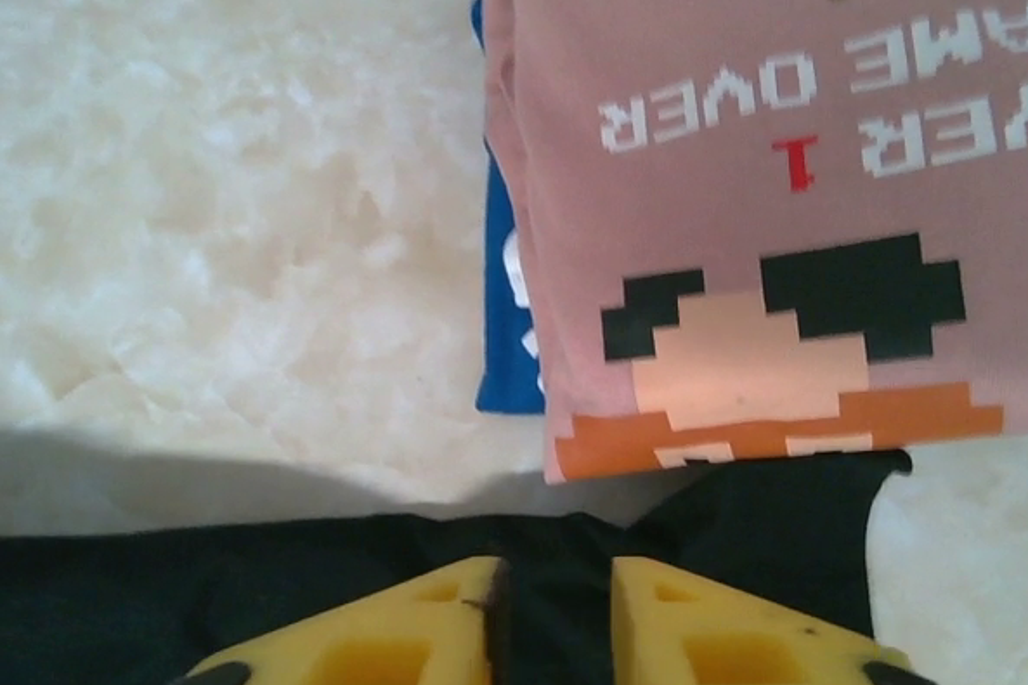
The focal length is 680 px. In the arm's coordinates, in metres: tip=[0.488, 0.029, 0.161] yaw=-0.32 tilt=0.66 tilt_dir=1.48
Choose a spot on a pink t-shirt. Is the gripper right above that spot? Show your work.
Pink t-shirt: at (803, 148)
Spot straight below the gripper: (625, 521)
Gap right in the image: about 0.049 m
Gap up in the image: about 0.089 m
Image right, in the arm's axes = (cos(yaw), sin(yaw)) = (cos(-0.32), sin(-0.32)) = (0.949, -0.315)
Image up, in the arm's axes = (-sin(yaw), cos(yaw)) = (0.315, 0.949)
Move = gap right * image right + gap up * image up = 0.049 * (0.949, -0.315) + 0.089 * (0.315, 0.949) = (0.075, 0.069) m
Goal = tip + move = (0.488, 0.029) + (0.075, 0.069) = (0.563, 0.098) m
Distance to move = sqrt(0.075^2 + 0.069^2) = 0.102 m
Lined up (within 0.02 m)? 0.102 >= 0.02, so no
